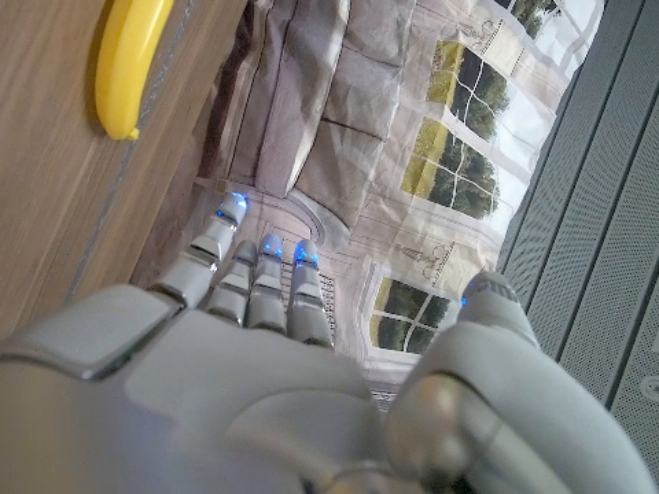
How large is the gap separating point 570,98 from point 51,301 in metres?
2.36

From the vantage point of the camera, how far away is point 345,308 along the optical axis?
2.338 ft

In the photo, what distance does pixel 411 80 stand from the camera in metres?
0.71

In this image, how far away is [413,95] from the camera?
0.69 meters

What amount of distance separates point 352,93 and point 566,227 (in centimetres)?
139.8

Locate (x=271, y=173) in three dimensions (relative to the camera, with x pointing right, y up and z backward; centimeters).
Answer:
(-12.0, 13.5, -61.1)

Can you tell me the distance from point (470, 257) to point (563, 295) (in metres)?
0.99

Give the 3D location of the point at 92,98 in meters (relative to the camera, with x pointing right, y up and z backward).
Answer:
(-0.198, 0.115, -0.241)

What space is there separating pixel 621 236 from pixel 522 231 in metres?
0.41

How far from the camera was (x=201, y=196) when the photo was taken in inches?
23.20

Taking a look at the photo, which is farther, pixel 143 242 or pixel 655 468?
pixel 655 468

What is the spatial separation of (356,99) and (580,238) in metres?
1.36

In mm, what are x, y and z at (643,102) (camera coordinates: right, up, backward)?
(1378, 589, -1537)

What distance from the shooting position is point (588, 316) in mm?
1328

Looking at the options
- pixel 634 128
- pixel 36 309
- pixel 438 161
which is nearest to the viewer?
pixel 36 309

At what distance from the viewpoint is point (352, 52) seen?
691 mm

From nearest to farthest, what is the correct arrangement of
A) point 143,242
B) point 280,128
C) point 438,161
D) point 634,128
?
point 143,242, point 280,128, point 438,161, point 634,128

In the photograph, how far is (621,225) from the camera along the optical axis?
1.38 metres

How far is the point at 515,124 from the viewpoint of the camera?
33.64 inches

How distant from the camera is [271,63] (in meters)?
0.63

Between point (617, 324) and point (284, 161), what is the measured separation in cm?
136.3

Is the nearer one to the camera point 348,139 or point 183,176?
point 183,176

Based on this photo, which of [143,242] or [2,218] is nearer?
[2,218]
